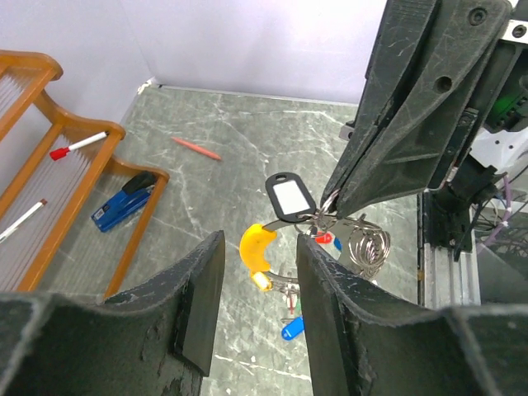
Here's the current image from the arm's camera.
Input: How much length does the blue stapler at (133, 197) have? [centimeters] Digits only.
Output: 15.1
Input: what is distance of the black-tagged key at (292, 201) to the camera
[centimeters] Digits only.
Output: 17.7
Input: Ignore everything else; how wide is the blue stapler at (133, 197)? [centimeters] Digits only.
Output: 5.2
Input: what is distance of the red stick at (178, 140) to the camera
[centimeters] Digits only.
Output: 76.6
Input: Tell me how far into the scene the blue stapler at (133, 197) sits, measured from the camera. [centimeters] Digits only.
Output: 65.9
